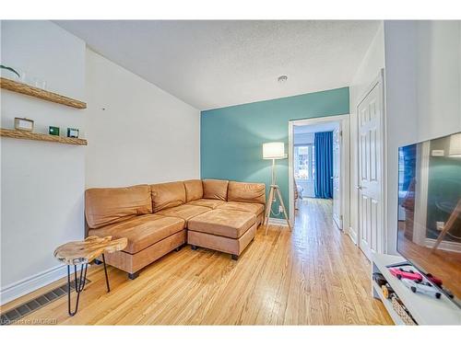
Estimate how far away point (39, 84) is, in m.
1.510
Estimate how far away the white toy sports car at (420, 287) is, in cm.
98.9
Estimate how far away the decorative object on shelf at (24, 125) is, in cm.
138.7
